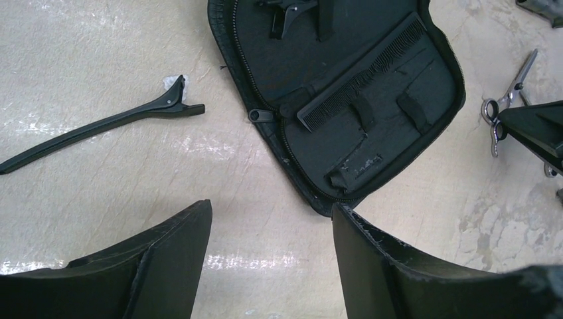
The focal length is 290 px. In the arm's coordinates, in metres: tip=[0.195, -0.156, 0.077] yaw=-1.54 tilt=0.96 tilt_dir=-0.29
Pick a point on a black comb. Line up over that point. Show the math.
Black comb: at (374, 63)
Going straight down, the gripper lands at: (235, 199)
Error right in the image ~ 0.119 m
Error up in the image ~ 0.117 m
Image right, in the arm's axes = (cos(yaw), sin(yaw)) = (cos(-1.54), sin(-1.54)) = (0.031, -1.000)
Image up, in the arm's axes = (-sin(yaw), cos(yaw)) = (1.000, 0.031)
Move = error right * image right + error up * image up = 0.119 * (0.031, -1.000) + 0.117 * (1.000, 0.031) = (0.121, -0.115) m
Target = tip + move = (0.195, -0.156) + (0.121, -0.115) = (0.316, -0.271) m
Distance to move = sqrt(0.121**2 + (-0.115)**2) = 0.167 m
Lined up before moving (within 0.02 m)? 0.167 >= 0.02, so no
